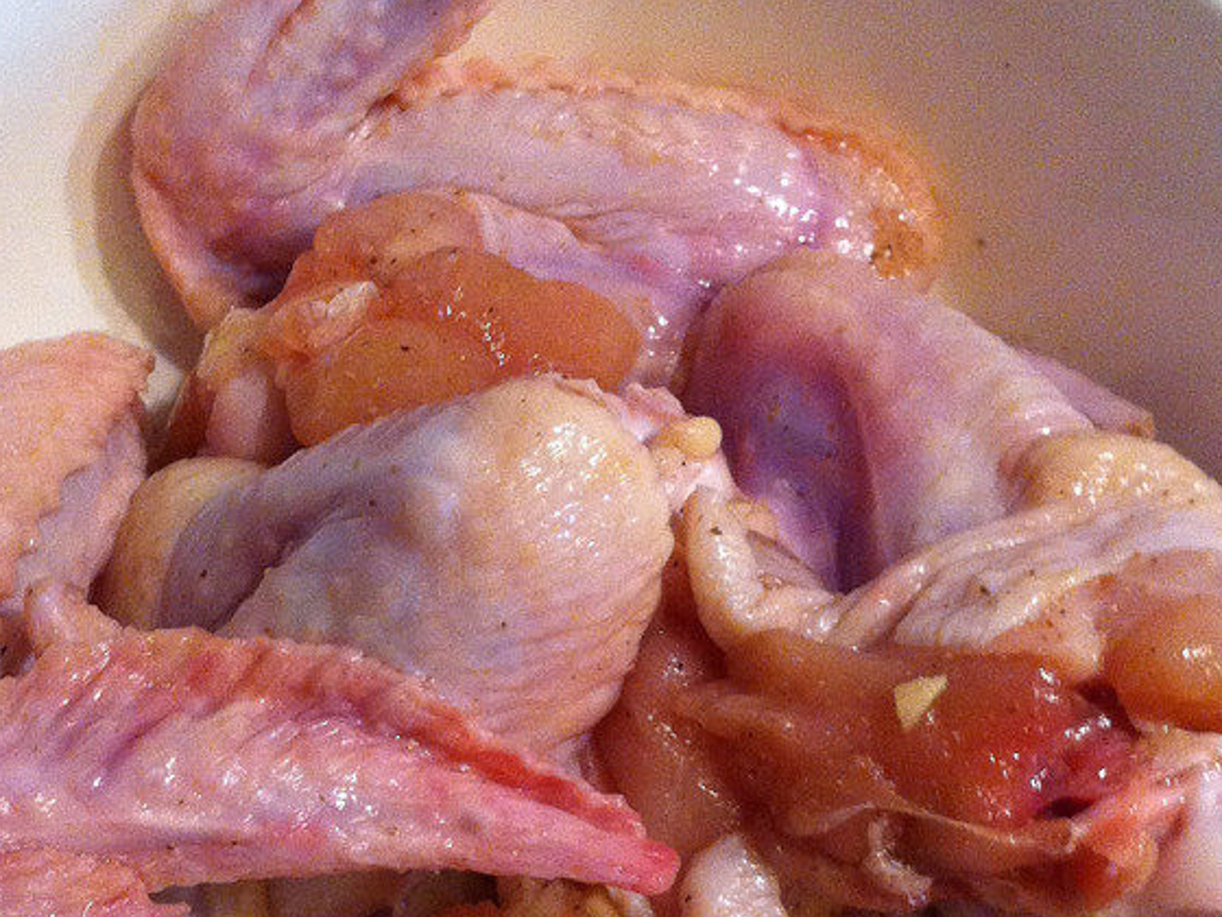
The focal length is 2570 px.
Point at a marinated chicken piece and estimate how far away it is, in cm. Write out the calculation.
Position in the image: (468, 125)
Edge pixels: (228, 3), (932, 228)
Size in the image = sqrt((932 - 228)^2 + (228 - 3)^2) = 739 px
Real size: about 9.7 cm
Distance = focal length * real size / size in the image = 2570 * 9.7 / 739 = 33.7 cm
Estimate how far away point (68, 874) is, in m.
0.277
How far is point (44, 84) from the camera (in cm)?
33.7
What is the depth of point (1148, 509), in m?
0.296
